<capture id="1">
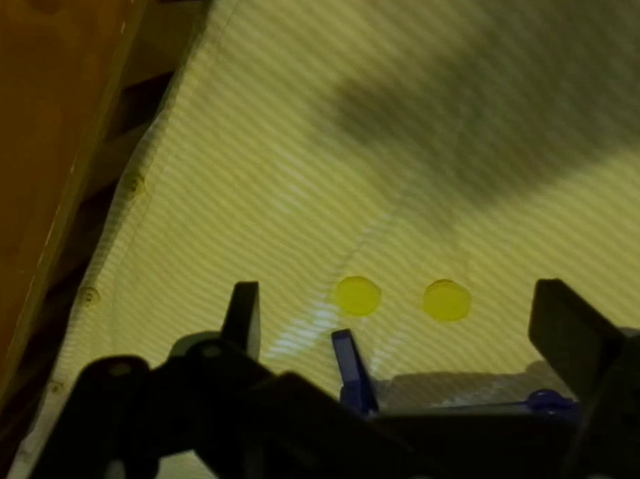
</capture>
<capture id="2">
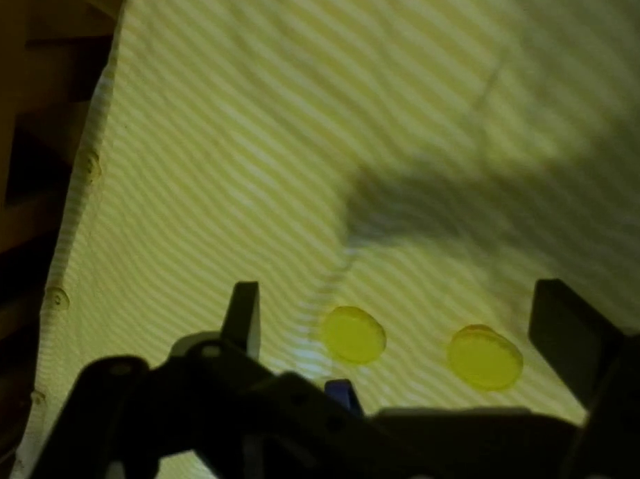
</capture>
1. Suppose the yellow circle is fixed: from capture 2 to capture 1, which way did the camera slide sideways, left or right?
Right
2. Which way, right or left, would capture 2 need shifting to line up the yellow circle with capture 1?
Left
